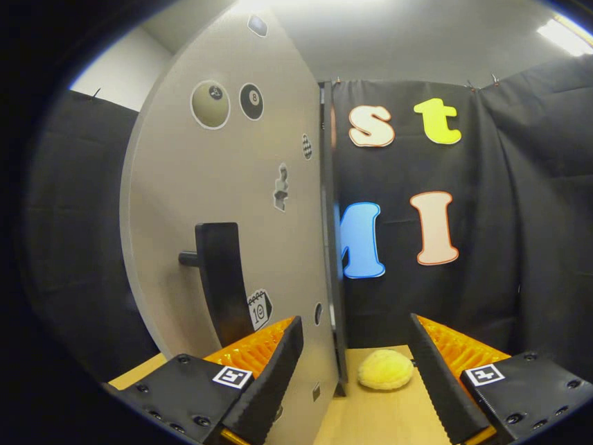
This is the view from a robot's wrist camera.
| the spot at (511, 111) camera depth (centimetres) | 44.4 |
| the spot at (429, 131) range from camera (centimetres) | 70.9 |
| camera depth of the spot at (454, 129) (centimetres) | 66.6 |
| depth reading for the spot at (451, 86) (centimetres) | 65.3 |
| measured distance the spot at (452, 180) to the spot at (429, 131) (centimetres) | 25.7 |
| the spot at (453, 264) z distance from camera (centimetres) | 66.4 |
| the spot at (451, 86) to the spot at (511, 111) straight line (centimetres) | 33.6 |
